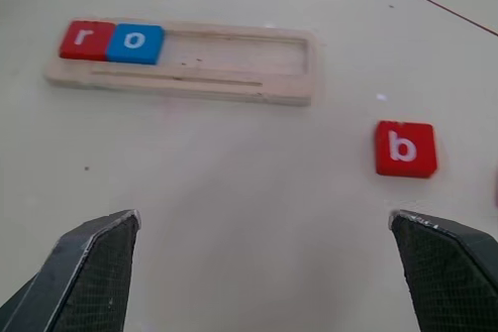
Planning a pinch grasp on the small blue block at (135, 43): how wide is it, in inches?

about 1.3 in

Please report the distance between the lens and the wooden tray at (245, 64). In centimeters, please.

about 26.0 cm

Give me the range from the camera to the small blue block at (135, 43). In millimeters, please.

about 255 mm

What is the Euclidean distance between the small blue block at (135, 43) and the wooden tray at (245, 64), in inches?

about 2.8 in

